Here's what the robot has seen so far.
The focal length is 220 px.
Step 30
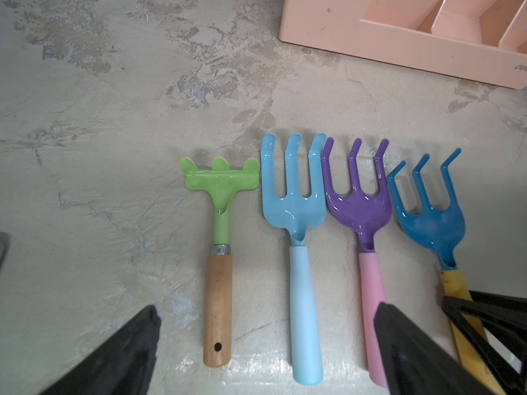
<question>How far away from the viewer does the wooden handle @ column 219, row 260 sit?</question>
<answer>The image puts the wooden handle @ column 219, row 260 at a depth of 193 millimetres.</answer>
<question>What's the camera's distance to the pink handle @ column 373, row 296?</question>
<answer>From the lens, the pink handle @ column 373, row 296 is about 198 millimetres away.</answer>
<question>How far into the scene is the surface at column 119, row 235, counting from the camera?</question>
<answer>From where the picture was taken, the surface at column 119, row 235 is about 211 millimetres away.</answer>
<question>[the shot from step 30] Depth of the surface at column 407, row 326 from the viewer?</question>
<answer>From where the picture was taken, the surface at column 407, row 326 is about 78 millimetres away.</answer>
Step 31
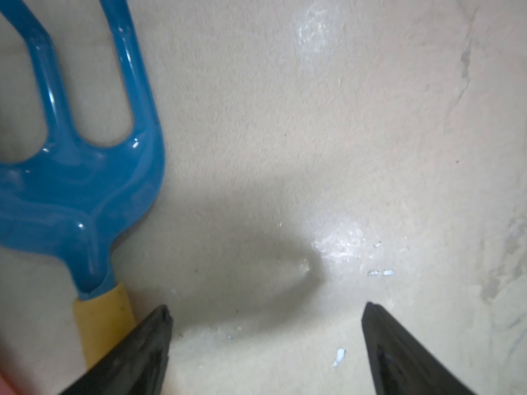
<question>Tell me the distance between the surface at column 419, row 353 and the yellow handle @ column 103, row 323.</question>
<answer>From the surface at column 419, row 353 to the yellow handle @ column 103, row 323 it is 109 millimetres.</answer>
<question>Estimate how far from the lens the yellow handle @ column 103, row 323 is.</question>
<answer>Looking through the camera, the yellow handle @ column 103, row 323 is about 86 millimetres away.</answer>
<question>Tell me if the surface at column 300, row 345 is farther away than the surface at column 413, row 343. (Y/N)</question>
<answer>Y</answer>
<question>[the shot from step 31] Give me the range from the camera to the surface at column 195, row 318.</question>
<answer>The image puts the surface at column 195, row 318 at a depth of 107 millimetres.</answer>
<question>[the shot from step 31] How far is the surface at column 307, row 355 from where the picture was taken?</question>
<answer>The surface at column 307, row 355 has a depth from the camera of 118 millimetres.</answer>
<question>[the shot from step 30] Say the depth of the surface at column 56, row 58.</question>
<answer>The surface at column 56, row 58 sits 245 millimetres from the camera.</answer>
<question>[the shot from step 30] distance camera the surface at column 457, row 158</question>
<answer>The camera is separated from the surface at column 457, row 158 by 250 millimetres.</answer>
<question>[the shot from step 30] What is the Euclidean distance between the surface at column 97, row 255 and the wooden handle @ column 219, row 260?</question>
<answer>Measured in 3D, the distance from the surface at column 97, row 255 to the wooden handle @ column 219, row 260 is 113 millimetres.</answer>
